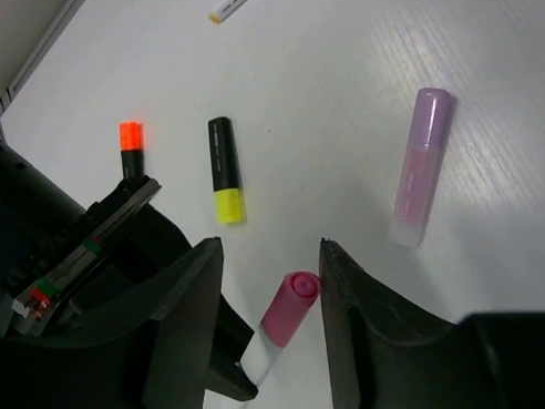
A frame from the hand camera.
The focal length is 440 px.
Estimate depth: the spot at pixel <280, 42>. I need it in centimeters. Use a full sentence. The depth of the spot at pixel <280, 42> is 39.5 centimeters.
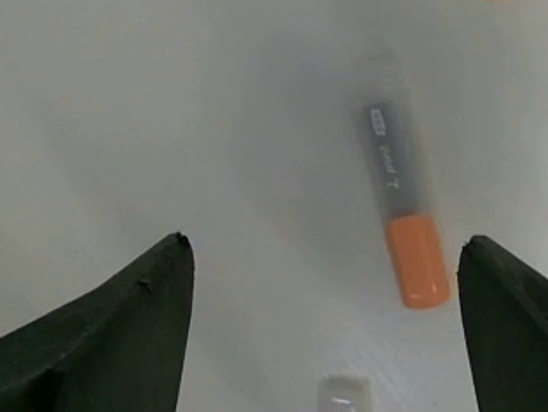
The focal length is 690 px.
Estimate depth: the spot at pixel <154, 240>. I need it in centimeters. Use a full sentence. The depth of the spot at pixel <154, 240> is 38.0 centimeters.
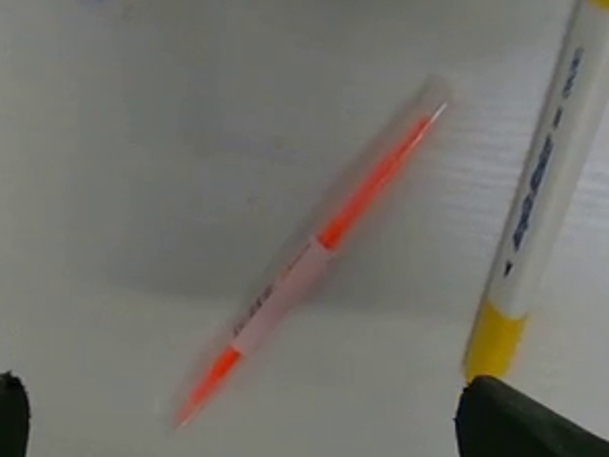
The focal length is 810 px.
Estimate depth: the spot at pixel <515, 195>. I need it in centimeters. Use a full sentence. The depth of the spot at pixel <515, 195> is 22.1 centimeters.
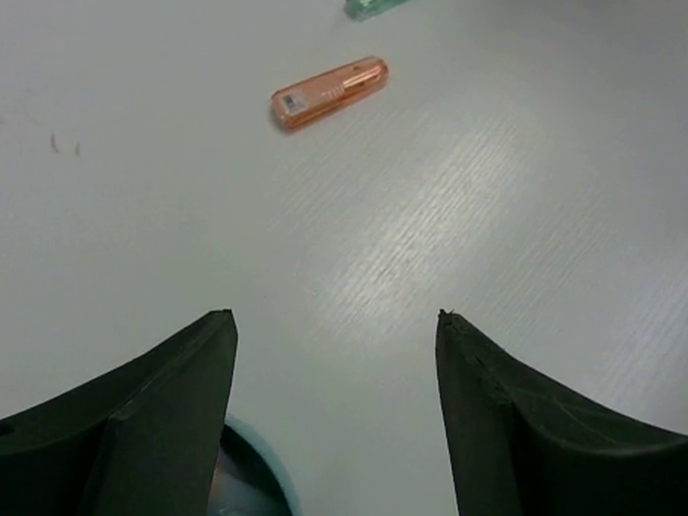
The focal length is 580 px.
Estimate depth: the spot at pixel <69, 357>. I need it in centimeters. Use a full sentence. The depth of the spot at pixel <69, 357> is 35.0 centimeters.
